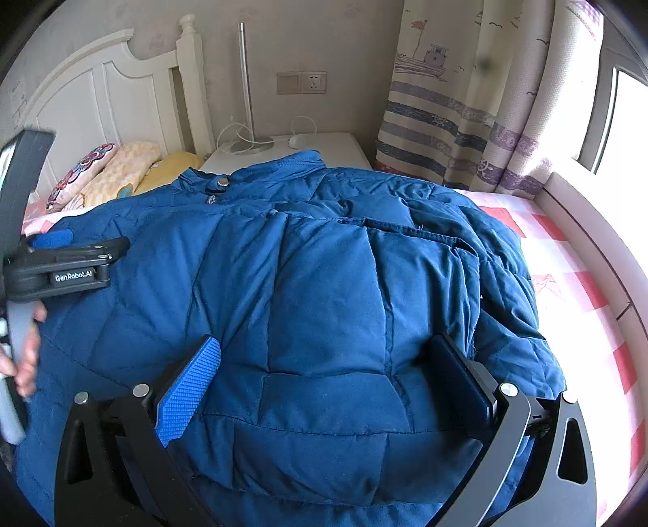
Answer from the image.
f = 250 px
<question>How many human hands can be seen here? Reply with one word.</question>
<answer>One</answer>
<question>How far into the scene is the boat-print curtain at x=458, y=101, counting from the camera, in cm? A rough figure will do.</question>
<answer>41 cm</answer>
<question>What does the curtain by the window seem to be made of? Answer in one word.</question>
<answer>Fabric</answer>
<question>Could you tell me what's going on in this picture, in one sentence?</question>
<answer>A blue puffer jacket is spread out on a bed with a white headboard, with black gripper jaws around it and a curtained window to the right.</answer>
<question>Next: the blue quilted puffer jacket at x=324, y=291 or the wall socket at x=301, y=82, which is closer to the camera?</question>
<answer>the blue quilted puffer jacket</answer>
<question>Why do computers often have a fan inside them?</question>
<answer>The fan moves air past the hot parts so they don't overheat.</answer>
